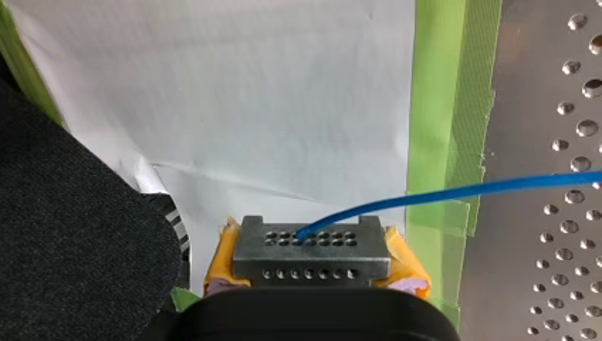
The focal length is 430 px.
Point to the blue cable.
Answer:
[426, 195]

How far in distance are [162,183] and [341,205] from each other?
22.3 cm

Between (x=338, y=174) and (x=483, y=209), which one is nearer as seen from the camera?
(x=483, y=209)

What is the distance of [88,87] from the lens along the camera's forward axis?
406 mm

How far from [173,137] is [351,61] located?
0.692 ft

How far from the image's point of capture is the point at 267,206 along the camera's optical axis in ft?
1.23

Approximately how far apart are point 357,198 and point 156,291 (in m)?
0.26

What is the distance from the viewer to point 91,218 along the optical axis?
1.435ft

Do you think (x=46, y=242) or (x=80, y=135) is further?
(x=80, y=135)

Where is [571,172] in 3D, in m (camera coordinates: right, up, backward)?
(0.135, 0.005, -0.216)

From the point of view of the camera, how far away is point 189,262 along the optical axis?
0.50 metres

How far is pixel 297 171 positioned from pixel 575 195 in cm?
18.1

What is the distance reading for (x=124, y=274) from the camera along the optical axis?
0.44 metres

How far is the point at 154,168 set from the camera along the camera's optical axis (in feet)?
1.46

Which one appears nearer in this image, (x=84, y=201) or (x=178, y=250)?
(x=84, y=201)

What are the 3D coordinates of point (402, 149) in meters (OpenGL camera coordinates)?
(0.062, 0.020, -0.264)

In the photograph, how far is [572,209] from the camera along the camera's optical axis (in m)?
0.23

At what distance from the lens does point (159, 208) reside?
508mm
